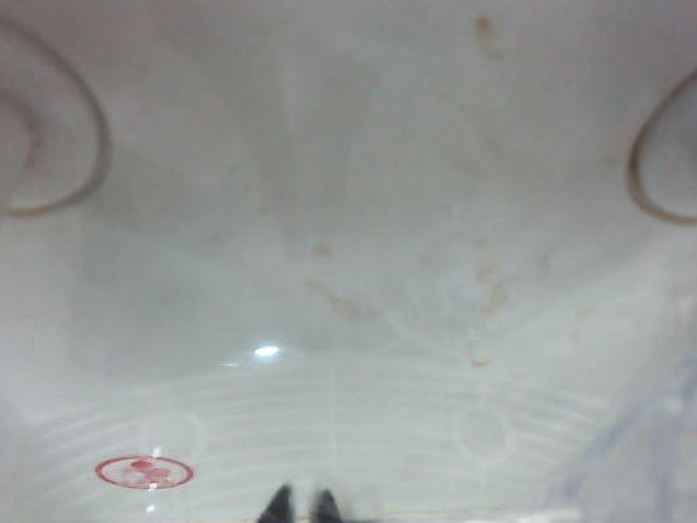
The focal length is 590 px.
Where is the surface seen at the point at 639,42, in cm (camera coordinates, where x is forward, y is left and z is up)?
(7.0, -3.4, 2.6)

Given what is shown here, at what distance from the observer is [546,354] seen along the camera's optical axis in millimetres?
125

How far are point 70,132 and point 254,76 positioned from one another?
0.98 inches

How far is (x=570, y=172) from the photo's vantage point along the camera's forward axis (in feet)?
0.28

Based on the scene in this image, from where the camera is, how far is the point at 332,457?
16.3 cm

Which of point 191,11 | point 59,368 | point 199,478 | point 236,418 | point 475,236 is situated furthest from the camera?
point 199,478

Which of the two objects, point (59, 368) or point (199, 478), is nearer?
point (59, 368)

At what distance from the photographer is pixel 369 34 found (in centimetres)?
6.7

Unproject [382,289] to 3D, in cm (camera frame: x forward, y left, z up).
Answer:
(10.4, -0.6, -0.5)

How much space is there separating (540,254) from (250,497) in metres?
0.12

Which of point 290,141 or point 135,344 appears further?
point 135,344

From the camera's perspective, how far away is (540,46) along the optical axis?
0.07 metres

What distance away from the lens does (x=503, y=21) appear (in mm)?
67

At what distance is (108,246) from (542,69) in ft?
0.22

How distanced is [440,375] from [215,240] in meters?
0.06

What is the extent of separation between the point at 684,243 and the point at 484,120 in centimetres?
4.6

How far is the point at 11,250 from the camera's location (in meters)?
0.09

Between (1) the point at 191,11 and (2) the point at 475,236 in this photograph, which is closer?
(1) the point at 191,11

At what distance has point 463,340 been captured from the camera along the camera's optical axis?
118mm

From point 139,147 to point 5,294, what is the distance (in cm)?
4.1

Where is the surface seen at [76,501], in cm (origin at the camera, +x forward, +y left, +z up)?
(17.3, 7.9, -7.0)

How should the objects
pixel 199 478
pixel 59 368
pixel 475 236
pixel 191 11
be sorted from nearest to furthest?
pixel 191 11 → pixel 475 236 → pixel 59 368 → pixel 199 478

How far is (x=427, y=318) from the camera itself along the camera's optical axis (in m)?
0.11
